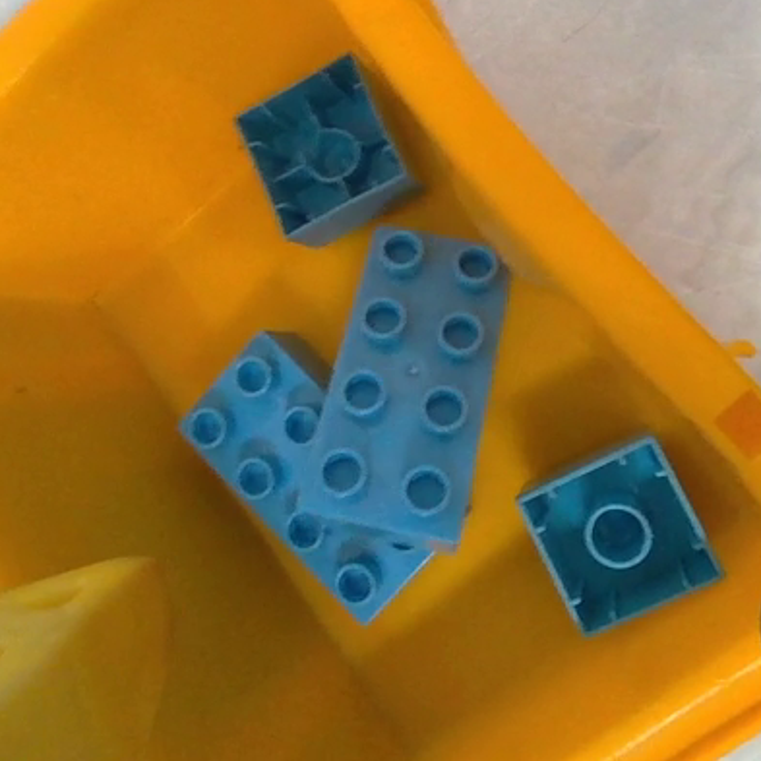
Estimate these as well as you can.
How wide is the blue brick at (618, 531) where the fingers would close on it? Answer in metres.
0.031
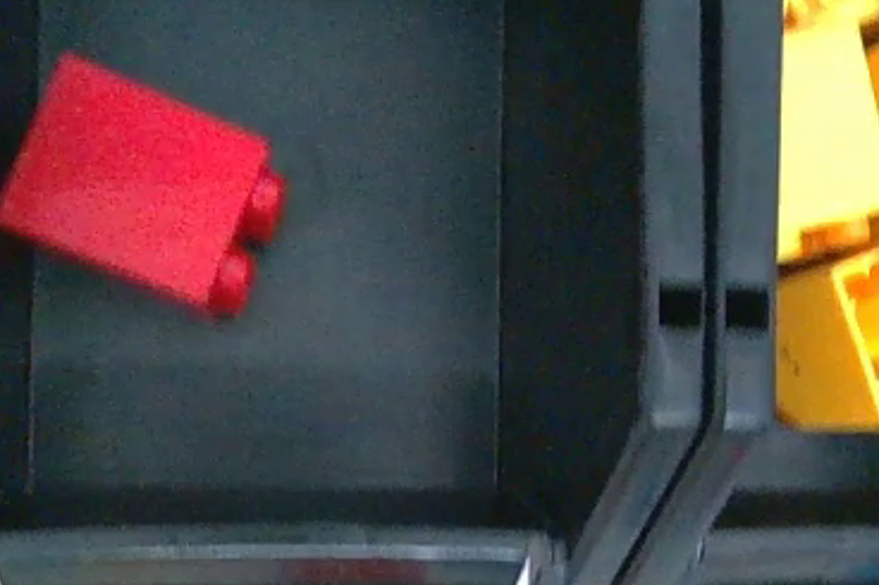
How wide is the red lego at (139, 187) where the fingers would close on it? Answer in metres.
0.033
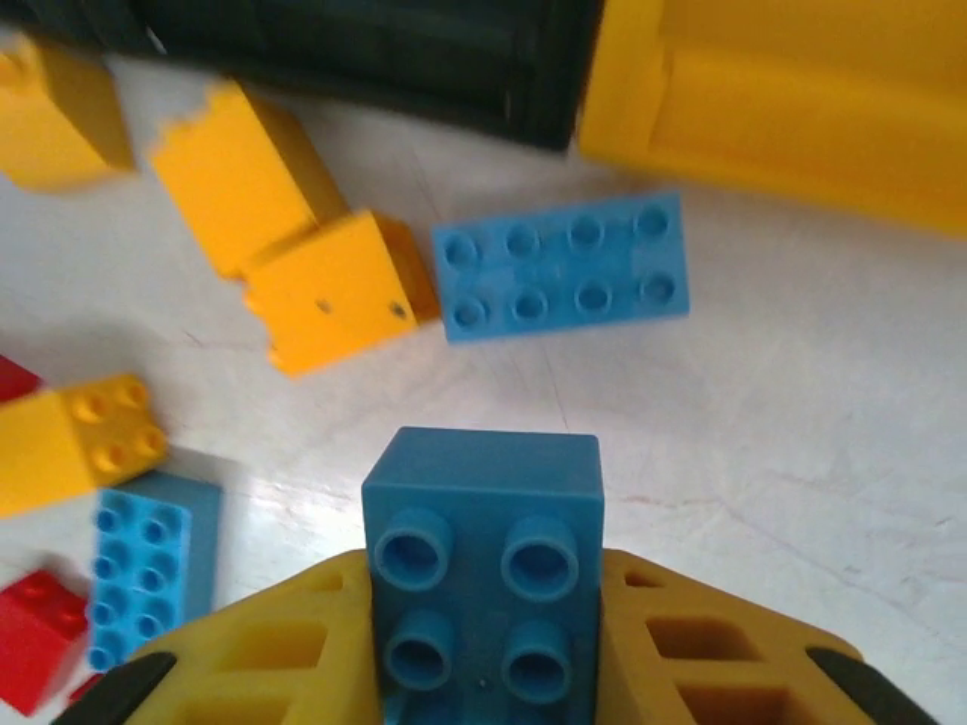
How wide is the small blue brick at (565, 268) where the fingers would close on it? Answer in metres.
0.030
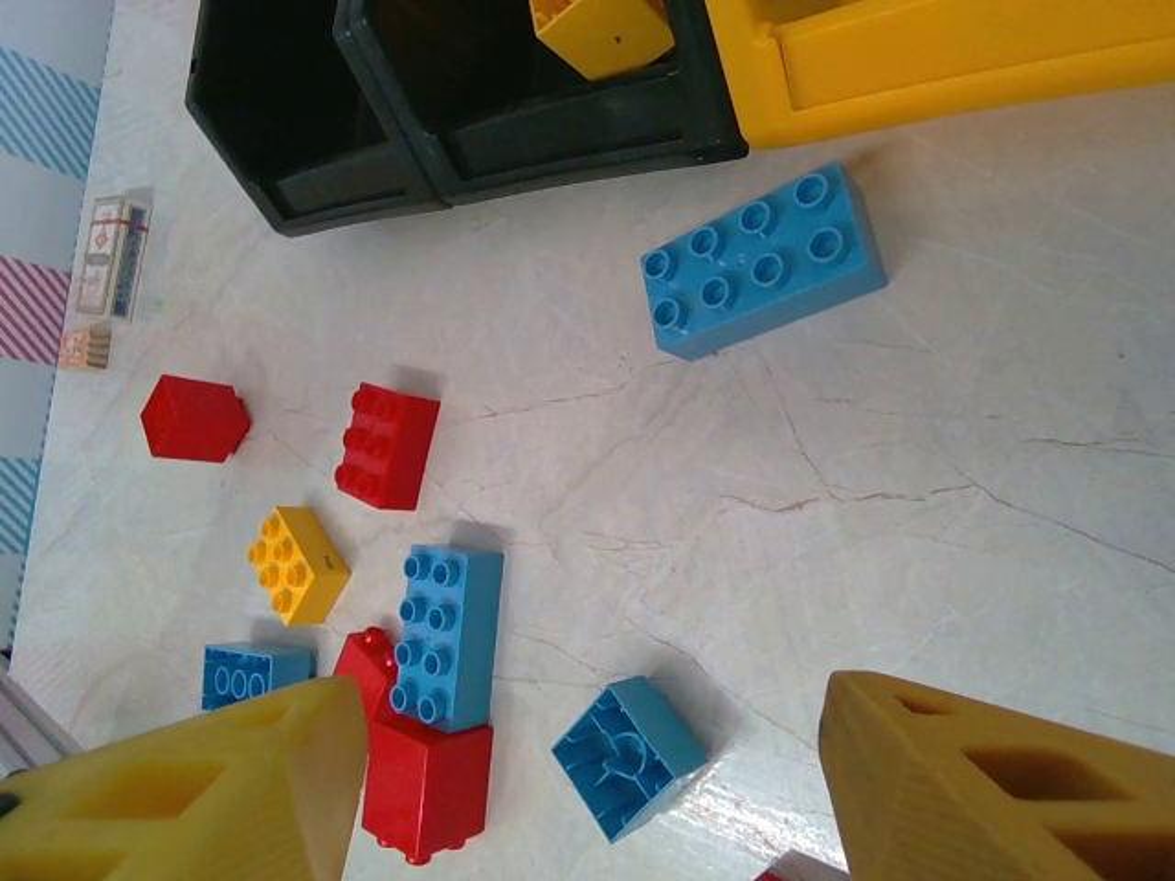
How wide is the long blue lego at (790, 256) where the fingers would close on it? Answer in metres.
0.035
